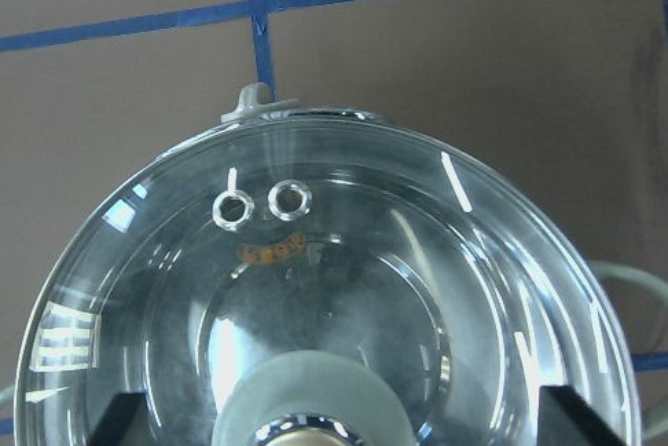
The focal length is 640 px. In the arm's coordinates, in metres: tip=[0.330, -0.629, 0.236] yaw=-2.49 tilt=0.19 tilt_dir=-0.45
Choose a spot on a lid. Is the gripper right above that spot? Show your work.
Lid: pixel (307, 273)
Where the gripper would land: (341, 351)
Error right in the image ≈ -0.019 m
Error up in the image ≈ 0.017 m
Image right, in the arm's axes = (cos(yaw), sin(yaw)) = (cos(-2.49), sin(-2.49)) = (-0.795, -0.606)
Image up, in the arm's axes = (-sin(yaw), cos(yaw)) = (0.606, -0.795)
Move = error right · image right + error up · image up = -0.019 · (-0.795, -0.606) + 0.017 · (0.606, -0.795) = (0.025, -0.002) m
Goal = tip + move = (0.330, -0.629) + (0.025, -0.002) = (0.355, -0.631) m
Length of the move = √(0.025² + (-0.002)²) = 0.025 m
Lined up (within 0.02 m)? 0.025 ≥ 0.02, so no
